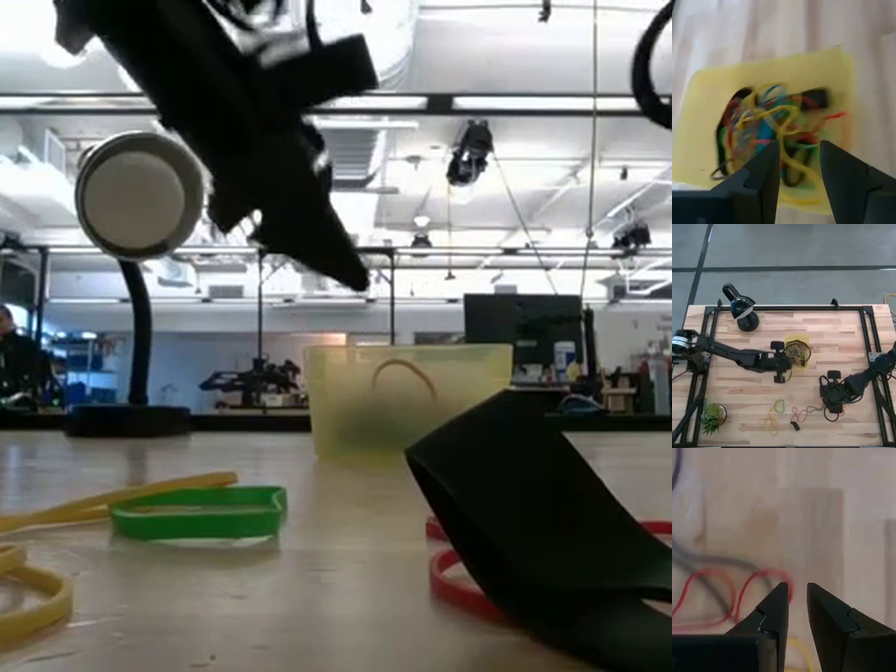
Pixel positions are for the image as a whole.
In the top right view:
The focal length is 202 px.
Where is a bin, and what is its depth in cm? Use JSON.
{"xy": [706, 99], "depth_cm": 25.2}
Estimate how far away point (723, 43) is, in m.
0.333
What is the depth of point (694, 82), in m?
0.236
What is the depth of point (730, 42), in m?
0.325
